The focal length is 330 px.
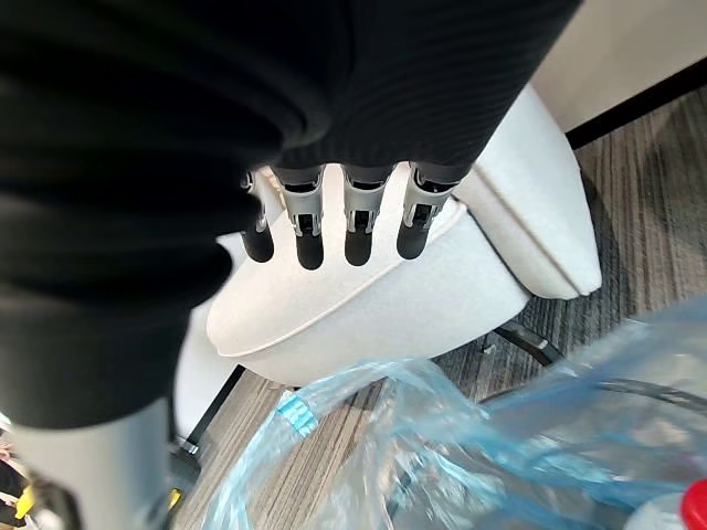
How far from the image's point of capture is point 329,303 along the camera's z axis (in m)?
0.36

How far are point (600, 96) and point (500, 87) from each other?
0.84 meters

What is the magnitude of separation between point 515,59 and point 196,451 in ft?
4.87

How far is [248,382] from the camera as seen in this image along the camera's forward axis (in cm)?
131.9

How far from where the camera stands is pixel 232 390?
140.6 centimetres

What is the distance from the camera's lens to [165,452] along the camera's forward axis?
0.232ft

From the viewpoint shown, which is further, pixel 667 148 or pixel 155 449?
pixel 667 148

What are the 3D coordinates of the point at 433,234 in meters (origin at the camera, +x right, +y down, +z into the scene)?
(0.082, -0.039, 0.308)

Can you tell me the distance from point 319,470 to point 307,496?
4.9 centimetres

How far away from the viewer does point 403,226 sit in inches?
6.09

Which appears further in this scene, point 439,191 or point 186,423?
point 186,423

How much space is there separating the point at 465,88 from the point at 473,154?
0.02 metres

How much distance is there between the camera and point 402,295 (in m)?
0.35

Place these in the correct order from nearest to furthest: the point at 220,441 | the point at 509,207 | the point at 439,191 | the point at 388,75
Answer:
the point at 388,75 → the point at 439,191 → the point at 509,207 → the point at 220,441

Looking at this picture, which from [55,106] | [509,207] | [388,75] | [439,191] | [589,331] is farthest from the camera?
[589,331]

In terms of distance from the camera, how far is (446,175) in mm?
100

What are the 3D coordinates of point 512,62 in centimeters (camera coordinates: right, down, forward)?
(3.1, -4.0, 6.2)

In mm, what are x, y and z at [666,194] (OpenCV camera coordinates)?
(484, -123, 495)

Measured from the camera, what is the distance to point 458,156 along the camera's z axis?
86 millimetres

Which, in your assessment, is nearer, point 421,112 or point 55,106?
point 55,106

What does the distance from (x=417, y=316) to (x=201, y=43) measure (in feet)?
1.12

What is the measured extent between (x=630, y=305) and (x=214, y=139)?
551mm

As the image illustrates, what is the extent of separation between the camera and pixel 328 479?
64.1 centimetres
